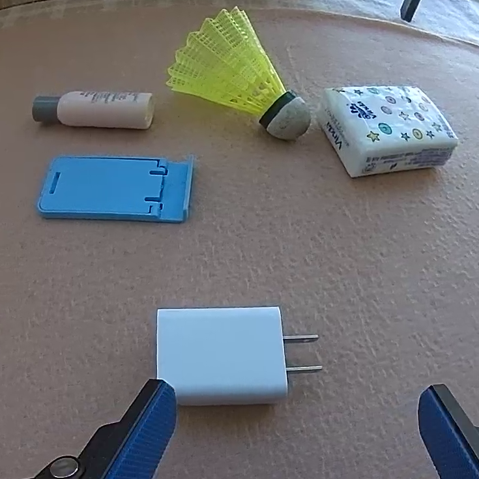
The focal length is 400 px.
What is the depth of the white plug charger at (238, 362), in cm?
14.4
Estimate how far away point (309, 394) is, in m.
0.162
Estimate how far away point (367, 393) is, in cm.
16.8
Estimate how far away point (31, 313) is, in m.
0.146
